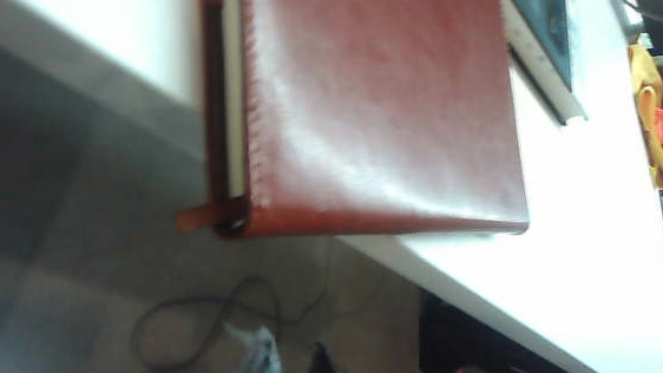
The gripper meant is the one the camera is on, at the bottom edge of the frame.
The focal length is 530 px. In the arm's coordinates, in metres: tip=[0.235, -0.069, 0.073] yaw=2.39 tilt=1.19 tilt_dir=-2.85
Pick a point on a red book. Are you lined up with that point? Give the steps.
Red book: pixel (369, 61)
Spot straight below the gripper: (167, 361)
Error right in the picture ≈ 0.064 m
Error up in the picture ≈ 0.106 m
Picture right, in the arm's axes = (cos(yaw), sin(yaw)) = (cos(2.39), sin(2.39)) = (-0.731, 0.683)
Picture up, in the arm's axes = (-sin(yaw), cos(yaw)) = (-0.683, -0.731)
Move = error right × picture right + error up × picture up = 0.064 × (-0.731, 0.683) + 0.106 × (-0.683, -0.731) = (-0.119, -0.034) m
Target = tip + move = (0.235, -0.069) + (-0.119, -0.034) = (0.116, -0.103) m
Distance to move = √((-0.119)² + (-0.034)²) = 0.124 m
Lined up (within 0.02 m)? 0.124 ≥ 0.02, so no
